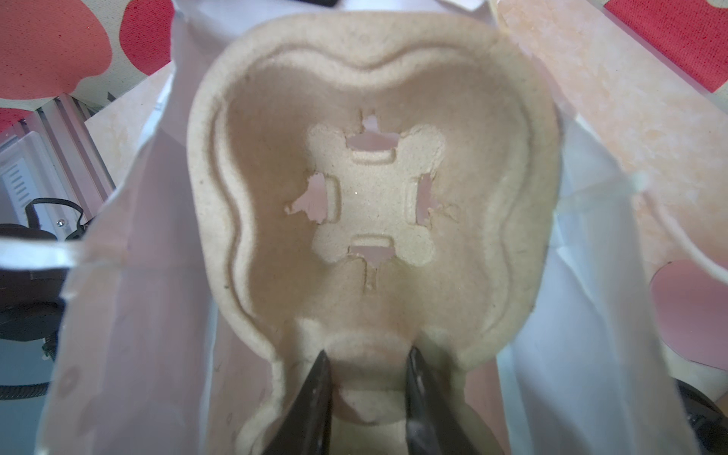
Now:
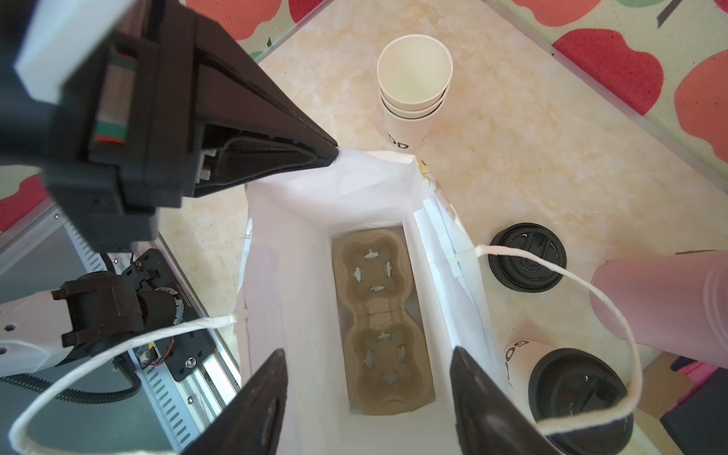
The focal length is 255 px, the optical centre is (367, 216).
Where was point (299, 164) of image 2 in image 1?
moved
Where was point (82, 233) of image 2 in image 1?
moved
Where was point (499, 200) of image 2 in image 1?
hidden
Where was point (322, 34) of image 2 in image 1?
out of view
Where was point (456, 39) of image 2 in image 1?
out of view
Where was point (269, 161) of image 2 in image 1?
moved
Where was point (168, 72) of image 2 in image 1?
moved
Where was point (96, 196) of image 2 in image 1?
moved
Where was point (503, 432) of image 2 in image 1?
on the gripper
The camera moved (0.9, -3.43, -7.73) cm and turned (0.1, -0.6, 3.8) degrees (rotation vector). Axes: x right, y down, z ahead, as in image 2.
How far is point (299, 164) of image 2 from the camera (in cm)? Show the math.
Match in image 1: it moved, so can't triangulate
Depth by eye ≈ 14.7 cm
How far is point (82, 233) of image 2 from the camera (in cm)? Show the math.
Match in image 1: it moved, so can't triangulate
Depth by eye ≈ 8.5 cm
